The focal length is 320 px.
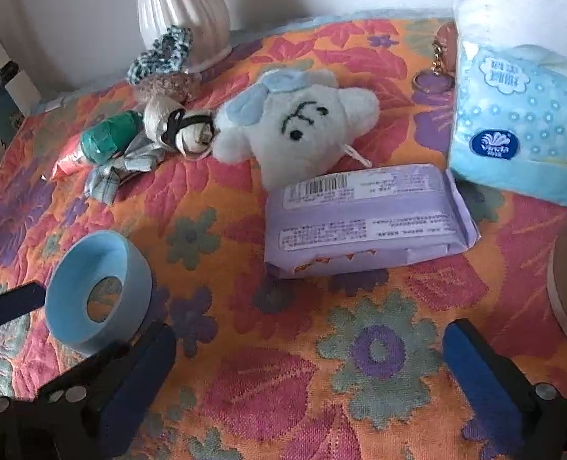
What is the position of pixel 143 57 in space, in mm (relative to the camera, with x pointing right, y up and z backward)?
(-129, 154, -237)

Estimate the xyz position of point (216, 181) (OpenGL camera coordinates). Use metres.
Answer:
(-0.039, 0.028, -0.181)

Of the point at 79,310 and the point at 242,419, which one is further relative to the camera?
the point at 79,310

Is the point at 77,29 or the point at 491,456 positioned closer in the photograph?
the point at 491,456

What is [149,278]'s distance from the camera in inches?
5.82

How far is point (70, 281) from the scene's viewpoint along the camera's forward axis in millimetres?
153

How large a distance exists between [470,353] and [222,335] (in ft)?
0.308

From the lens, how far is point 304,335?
0.117m

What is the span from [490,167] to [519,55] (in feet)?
0.174

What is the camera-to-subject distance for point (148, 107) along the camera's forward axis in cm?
18.9

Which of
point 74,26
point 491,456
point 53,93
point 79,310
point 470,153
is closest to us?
point 491,456

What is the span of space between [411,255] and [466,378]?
0.051m

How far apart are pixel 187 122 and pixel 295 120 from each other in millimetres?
77

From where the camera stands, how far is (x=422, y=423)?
0.086 metres

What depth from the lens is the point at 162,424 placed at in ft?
0.354

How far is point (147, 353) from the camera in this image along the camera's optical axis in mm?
88

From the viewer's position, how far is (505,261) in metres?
0.108

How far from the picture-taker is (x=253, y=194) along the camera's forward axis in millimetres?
167

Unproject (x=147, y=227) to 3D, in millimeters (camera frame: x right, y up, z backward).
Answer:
(-79, 1, -175)

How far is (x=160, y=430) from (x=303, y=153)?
0.139 m

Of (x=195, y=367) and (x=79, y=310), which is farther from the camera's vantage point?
(x=79, y=310)

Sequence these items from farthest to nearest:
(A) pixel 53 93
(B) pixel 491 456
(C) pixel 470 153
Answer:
1. (A) pixel 53 93
2. (C) pixel 470 153
3. (B) pixel 491 456

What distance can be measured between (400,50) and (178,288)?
24.4 centimetres
